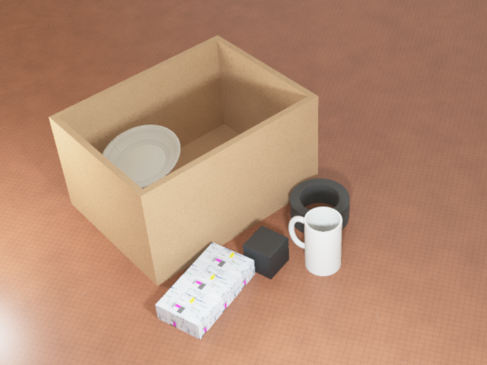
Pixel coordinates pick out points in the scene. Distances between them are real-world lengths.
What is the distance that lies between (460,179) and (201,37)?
79.8 centimetres

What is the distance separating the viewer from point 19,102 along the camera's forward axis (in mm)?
1991

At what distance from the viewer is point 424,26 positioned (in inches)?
84.05

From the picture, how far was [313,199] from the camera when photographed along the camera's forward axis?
166.5 cm

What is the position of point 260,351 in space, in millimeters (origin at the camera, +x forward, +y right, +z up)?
(1410, 29, -282)

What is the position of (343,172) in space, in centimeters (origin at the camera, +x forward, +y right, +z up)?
(173.7, 20.5, 2.1)

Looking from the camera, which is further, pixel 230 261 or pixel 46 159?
pixel 46 159

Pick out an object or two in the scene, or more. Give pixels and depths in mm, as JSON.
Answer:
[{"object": "box", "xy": [205, 290], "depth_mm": 1467}, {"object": "plate", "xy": [144, 153], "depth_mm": 1641}]

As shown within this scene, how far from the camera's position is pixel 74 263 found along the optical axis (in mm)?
1587

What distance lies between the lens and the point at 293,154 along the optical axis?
160.7 cm

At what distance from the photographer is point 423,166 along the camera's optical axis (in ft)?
5.693

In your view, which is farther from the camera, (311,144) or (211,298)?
(311,144)

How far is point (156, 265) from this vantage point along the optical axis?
150.2 centimetres

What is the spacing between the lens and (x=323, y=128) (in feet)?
6.065

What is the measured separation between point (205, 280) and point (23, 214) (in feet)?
1.456

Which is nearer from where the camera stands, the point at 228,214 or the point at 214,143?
the point at 228,214

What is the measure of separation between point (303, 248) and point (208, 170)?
237 mm

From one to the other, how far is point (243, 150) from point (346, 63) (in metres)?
0.629
